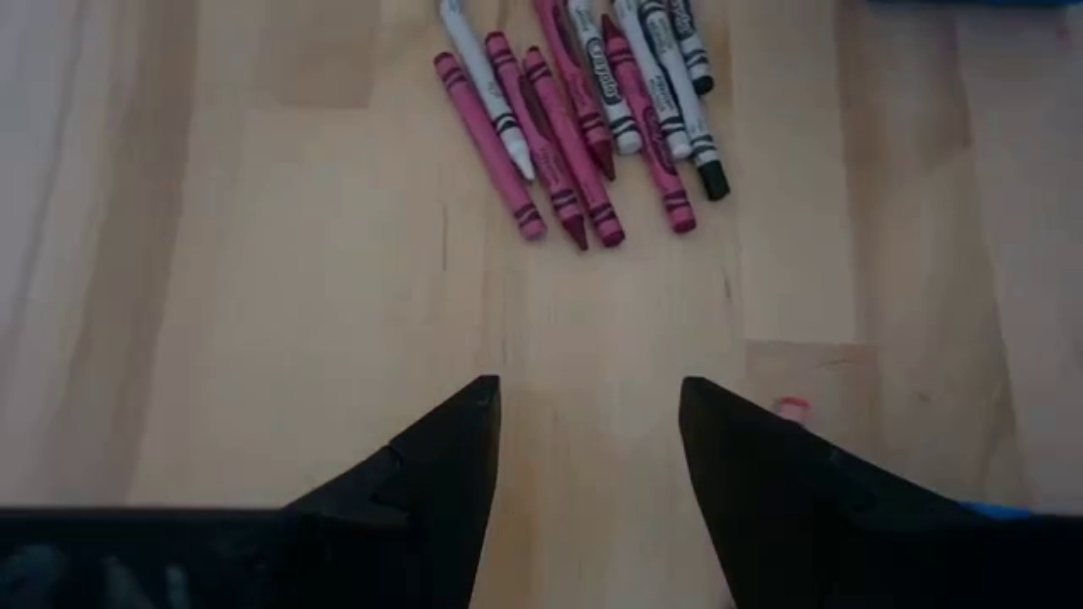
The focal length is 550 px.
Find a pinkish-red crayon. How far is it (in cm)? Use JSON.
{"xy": [599, 208], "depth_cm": 19.3}
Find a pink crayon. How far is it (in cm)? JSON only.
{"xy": [449, 70], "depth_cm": 20.3}
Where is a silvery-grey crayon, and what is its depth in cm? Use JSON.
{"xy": [716, 192], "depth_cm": 19.7}
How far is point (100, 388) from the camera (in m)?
0.182
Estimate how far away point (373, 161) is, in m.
0.202
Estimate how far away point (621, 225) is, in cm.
19.8
